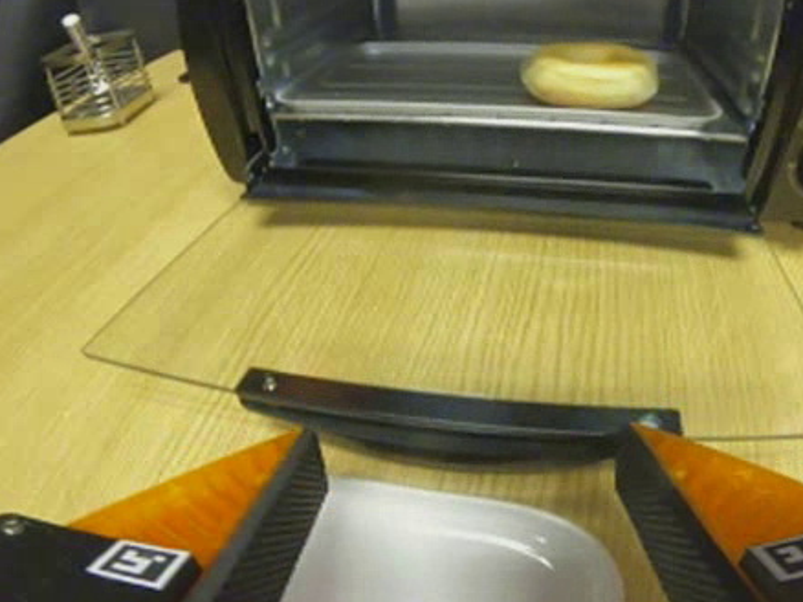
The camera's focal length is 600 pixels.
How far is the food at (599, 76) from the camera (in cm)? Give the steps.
Actual size ≈ 8.3 cm
Endpoints: (521, 76), (659, 76)
Size in pixels = 659 − 521 = 138 px
Depth = focal length × actual size / size in pixels = 600 × 8.3 / 138 = 36.1 cm
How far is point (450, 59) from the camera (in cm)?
44.1
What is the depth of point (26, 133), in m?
0.613
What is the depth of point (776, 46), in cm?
27.7
